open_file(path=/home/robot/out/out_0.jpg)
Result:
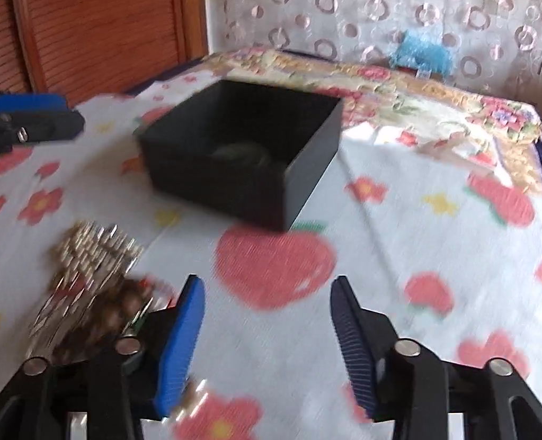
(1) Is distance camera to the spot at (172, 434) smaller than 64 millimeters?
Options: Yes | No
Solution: No
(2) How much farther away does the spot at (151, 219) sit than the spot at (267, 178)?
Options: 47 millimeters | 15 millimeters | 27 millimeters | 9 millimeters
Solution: 47 millimeters
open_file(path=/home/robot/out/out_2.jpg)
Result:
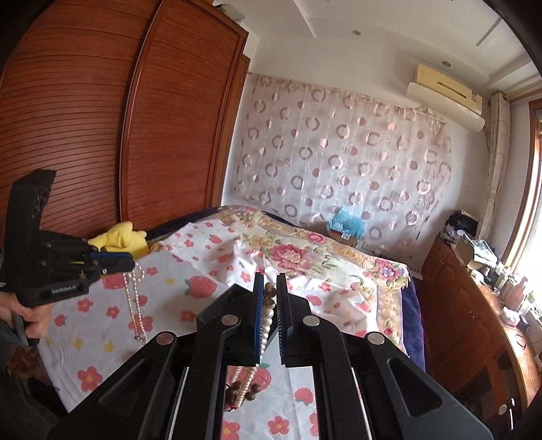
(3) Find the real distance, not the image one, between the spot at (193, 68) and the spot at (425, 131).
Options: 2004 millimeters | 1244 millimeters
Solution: 2004 millimeters
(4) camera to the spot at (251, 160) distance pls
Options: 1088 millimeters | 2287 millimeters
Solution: 2287 millimeters
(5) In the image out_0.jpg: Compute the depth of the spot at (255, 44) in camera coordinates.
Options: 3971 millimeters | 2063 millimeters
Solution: 2063 millimeters
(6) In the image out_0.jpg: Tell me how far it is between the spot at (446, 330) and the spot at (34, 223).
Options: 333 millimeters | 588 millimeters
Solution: 333 millimeters
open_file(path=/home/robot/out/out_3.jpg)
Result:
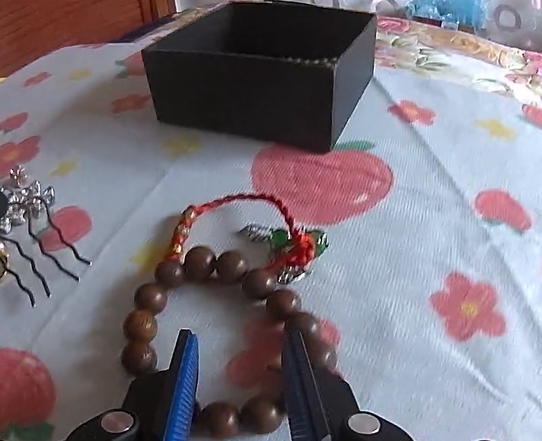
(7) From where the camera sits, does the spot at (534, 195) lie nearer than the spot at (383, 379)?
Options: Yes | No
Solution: No
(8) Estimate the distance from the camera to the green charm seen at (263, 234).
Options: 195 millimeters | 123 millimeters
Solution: 195 millimeters
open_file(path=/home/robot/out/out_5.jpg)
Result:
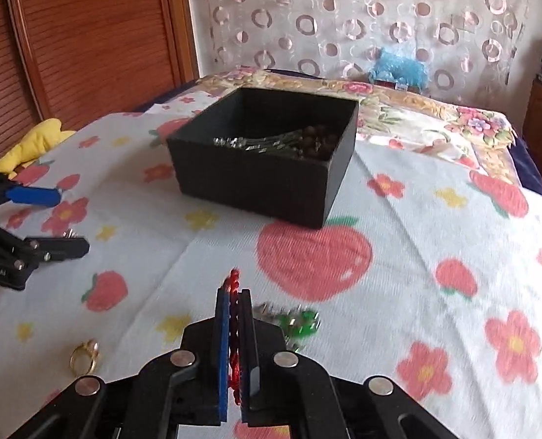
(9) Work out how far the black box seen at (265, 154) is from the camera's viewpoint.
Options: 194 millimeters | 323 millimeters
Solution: 194 millimeters
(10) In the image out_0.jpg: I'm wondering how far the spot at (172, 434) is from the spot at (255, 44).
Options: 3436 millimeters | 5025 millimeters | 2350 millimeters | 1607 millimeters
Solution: 2350 millimeters
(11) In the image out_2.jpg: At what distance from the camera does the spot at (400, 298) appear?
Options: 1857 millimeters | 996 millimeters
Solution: 996 millimeters
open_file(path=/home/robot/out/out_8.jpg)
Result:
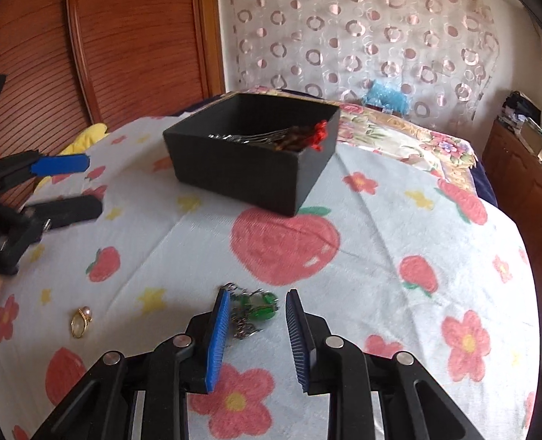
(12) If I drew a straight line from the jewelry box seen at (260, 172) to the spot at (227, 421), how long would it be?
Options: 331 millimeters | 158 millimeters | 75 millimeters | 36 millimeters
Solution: 158 millimeters
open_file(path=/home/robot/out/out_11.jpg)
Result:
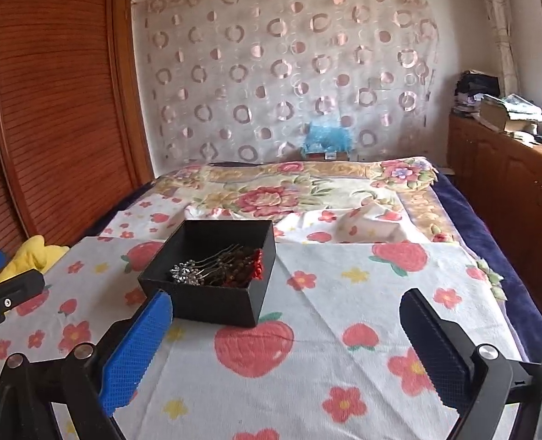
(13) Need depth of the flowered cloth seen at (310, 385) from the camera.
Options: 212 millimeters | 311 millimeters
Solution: 212 millimeters
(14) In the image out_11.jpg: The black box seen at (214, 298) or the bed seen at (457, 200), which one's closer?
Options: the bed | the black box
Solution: the black box
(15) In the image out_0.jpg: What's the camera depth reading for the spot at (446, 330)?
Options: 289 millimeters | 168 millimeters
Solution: 168 millimeters
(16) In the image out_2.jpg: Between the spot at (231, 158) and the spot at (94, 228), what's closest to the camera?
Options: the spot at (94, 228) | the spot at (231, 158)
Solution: the spot at (94, 228)
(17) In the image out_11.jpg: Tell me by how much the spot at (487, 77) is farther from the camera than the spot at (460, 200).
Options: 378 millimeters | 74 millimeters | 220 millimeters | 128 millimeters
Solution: 378 millimeters
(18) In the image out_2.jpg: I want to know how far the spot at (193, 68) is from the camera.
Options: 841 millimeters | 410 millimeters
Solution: 841 millimeters
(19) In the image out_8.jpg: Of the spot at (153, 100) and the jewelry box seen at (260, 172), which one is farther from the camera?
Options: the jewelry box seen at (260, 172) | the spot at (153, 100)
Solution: the spot at (153, 100)
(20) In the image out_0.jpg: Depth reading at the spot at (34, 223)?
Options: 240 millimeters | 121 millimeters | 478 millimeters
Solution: 240 millimeters
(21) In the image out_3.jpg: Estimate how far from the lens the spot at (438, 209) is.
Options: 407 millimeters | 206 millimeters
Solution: 206 millimeters
